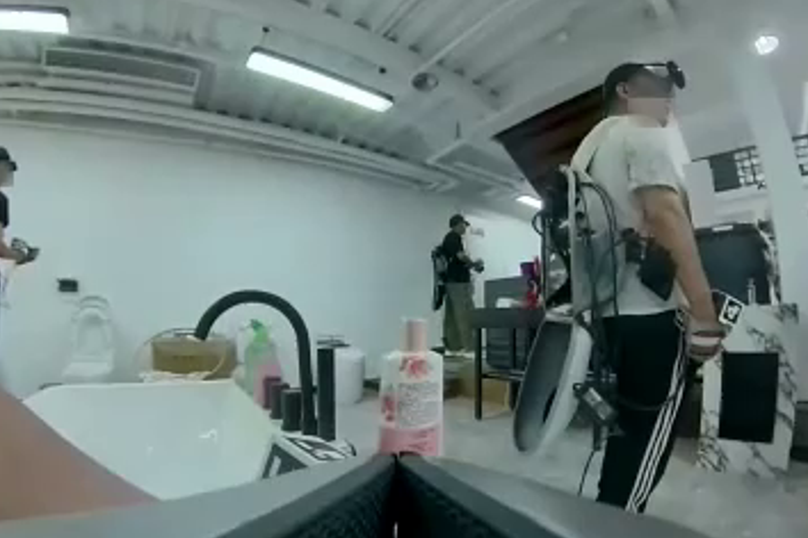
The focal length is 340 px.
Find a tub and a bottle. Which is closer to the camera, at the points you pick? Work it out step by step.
Tub: at (128, 431), depth ~ 90.3 cm
Bottle: at (405, 395), depth ~ 30.6 cm
Compare the depths: 30.6 < 90.3
Closer: bottle
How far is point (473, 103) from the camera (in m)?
2.913
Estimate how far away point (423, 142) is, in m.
3.935
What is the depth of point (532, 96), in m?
2.704
